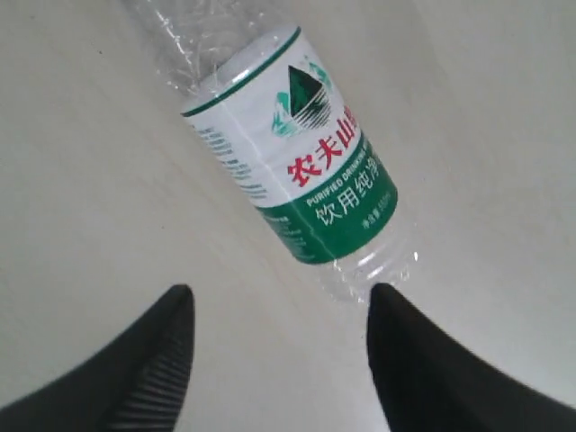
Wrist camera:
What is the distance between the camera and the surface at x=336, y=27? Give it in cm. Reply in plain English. Somewhere near 22.6 centimeters.
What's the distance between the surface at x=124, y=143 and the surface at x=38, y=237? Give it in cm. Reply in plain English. About 6.8 centimeters apart.
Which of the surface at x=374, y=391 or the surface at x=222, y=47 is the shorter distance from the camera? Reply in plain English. The surface at x=222, y=47.
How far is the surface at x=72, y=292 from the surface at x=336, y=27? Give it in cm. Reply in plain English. Close to 20.1 centimeters.
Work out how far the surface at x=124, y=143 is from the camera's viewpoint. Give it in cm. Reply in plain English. It's roughly 22.5 centimeters from the lens.
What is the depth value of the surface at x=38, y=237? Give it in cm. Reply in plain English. The camera is 23.3 centimeters from the surface at x=38, y=237.
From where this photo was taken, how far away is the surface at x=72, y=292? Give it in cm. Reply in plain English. I'd say 24.8 centimeters.
